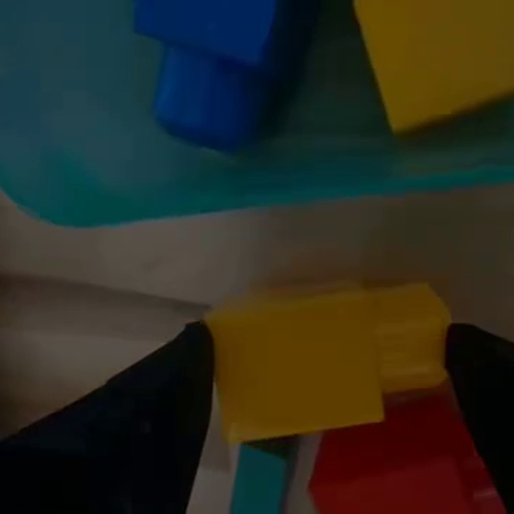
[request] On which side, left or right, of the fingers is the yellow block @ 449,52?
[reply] right
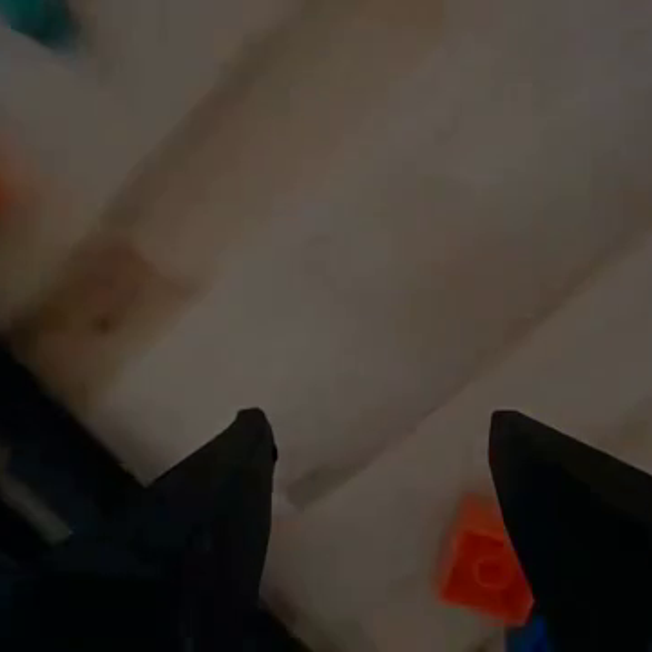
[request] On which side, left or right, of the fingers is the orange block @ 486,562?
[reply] right
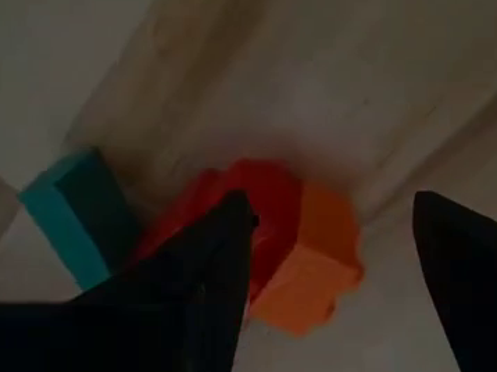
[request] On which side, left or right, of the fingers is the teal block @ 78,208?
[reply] left
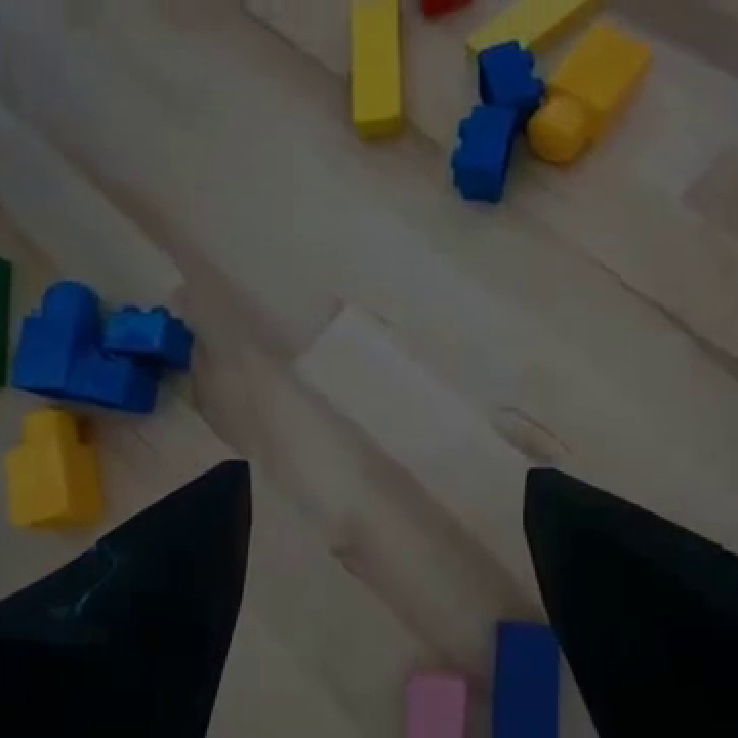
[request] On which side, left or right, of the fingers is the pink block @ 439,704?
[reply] right
